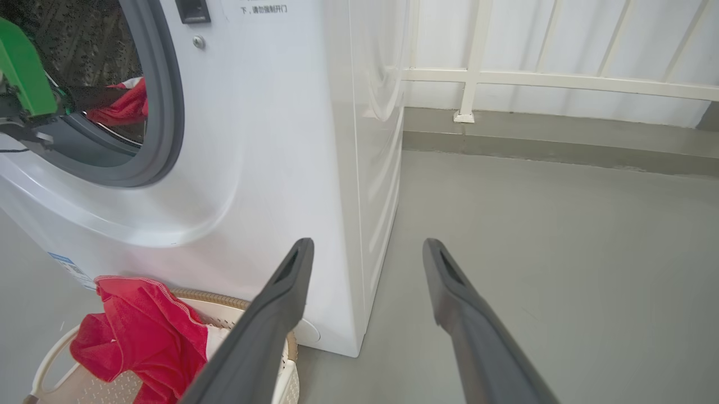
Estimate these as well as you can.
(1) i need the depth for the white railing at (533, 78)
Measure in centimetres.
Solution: 92.1
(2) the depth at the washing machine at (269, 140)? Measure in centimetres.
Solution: 20.9
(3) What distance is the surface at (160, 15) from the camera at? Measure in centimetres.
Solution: 18.9
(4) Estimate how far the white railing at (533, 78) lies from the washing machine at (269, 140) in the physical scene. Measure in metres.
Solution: 1.071
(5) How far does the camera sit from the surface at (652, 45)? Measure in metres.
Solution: 0.824
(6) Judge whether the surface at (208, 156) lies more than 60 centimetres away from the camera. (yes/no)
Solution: No
